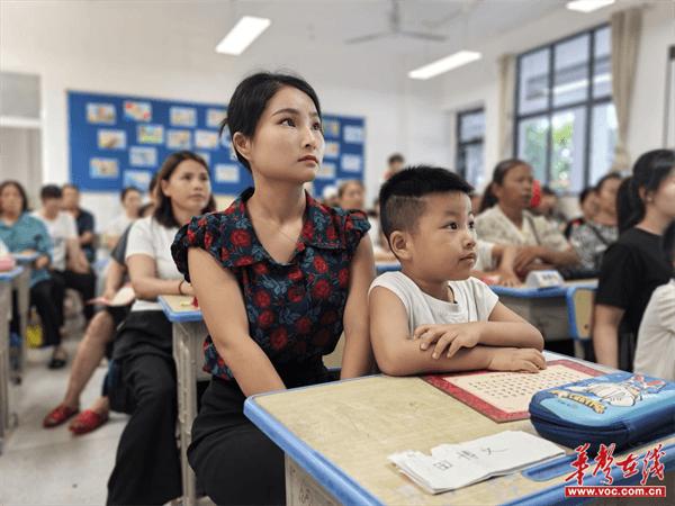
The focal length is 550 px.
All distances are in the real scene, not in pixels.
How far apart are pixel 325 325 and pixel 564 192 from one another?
255 inches

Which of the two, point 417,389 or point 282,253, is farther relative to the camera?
point 282,253

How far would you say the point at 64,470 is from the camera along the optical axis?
2133mm

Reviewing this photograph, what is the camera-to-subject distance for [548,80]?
23.6 ft

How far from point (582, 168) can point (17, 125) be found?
6.67 meters

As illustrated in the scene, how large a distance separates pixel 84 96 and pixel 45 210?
2.55 metres

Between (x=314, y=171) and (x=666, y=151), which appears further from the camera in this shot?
(x=666, y=151)

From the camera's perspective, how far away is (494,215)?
2691 mm

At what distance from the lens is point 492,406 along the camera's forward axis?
2.61 ft

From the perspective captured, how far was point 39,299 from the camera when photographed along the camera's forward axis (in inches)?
145

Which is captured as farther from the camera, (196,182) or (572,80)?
(572,80)

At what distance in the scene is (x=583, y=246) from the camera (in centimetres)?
298

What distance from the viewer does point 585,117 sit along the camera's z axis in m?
6.66

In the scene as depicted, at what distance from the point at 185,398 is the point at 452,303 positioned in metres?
0.94

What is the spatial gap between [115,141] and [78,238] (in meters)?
2.25

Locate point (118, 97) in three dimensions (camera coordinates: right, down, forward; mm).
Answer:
(-2703, -1925, 6801)

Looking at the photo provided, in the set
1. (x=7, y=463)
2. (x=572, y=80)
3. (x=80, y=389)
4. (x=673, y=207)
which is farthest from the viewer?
(x=572, y=80)

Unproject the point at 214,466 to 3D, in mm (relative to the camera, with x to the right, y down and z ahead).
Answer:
(-240, 415, 1071)

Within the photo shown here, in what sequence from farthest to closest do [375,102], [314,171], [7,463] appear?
[375,102] > [7,463] > [314,171]

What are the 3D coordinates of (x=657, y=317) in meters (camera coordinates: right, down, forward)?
(0.89, 0.18, 1.53)

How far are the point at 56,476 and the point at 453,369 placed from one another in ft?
5.94

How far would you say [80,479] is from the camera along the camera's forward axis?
206 cm

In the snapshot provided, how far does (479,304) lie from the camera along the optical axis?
1.19 metres
